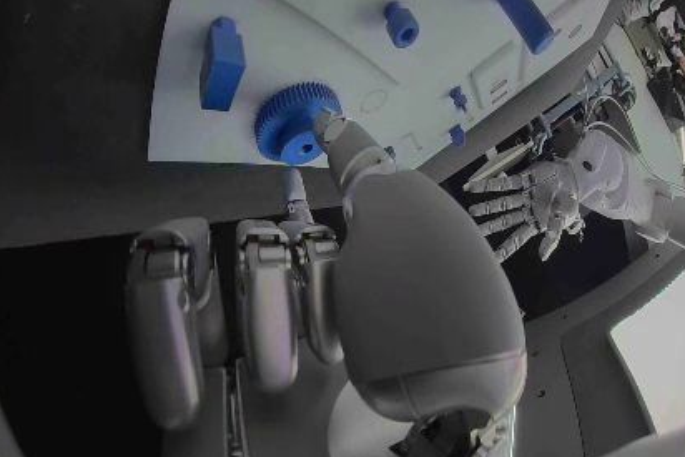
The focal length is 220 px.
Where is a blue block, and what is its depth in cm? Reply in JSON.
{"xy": [221, 65], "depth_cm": 6.3}
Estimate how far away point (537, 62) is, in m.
0.200
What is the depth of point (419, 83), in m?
0.153
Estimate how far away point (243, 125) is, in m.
0.127
